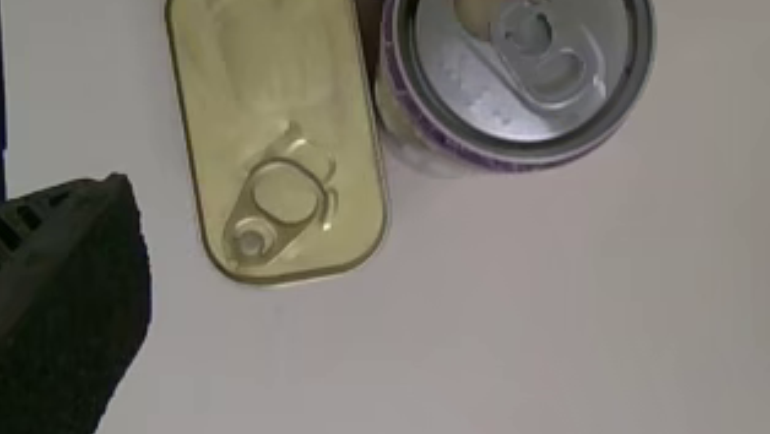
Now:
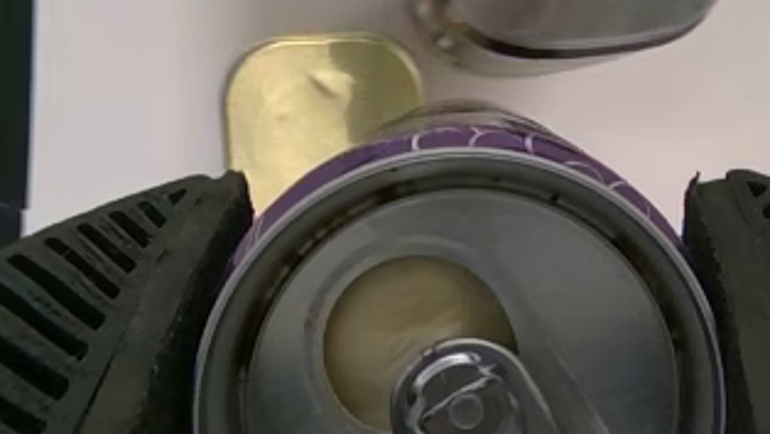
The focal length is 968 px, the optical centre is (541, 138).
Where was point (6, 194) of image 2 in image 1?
out of view
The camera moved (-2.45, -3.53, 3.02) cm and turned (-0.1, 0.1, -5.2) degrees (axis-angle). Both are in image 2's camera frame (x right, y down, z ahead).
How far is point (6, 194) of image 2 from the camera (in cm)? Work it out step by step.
In image 1: out of view, so can't triangulate
Depth by eye ≈ 28.5 cm
